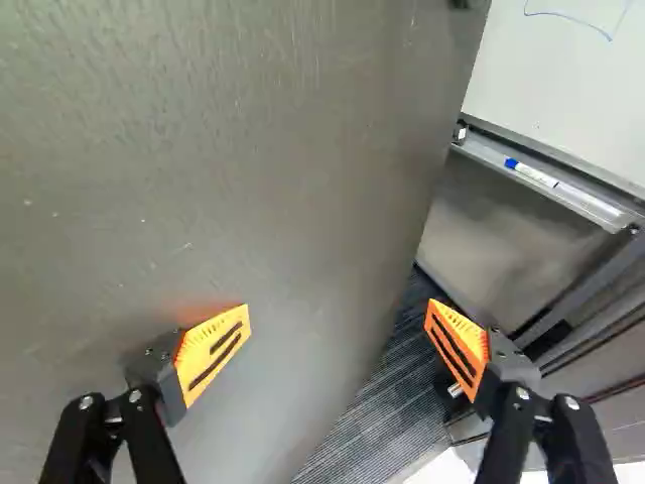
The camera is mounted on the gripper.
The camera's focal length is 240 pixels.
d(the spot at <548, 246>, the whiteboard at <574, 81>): 0.436 meters
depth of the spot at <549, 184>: 0.508 meters
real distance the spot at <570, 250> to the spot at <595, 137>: 0.337 meters
